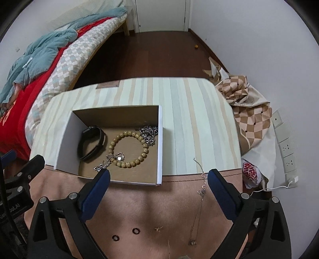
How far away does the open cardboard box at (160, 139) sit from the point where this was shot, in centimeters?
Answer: Somewhere near 16.4 cm.
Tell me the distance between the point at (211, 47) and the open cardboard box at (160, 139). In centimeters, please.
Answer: roughly 150.7 cm
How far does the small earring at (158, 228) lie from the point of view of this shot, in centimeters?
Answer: Approximately 17.0 cm.
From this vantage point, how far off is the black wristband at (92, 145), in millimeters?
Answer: It's 236 mm away.
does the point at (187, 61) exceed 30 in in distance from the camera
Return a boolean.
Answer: True
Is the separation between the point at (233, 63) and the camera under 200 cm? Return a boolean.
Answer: True
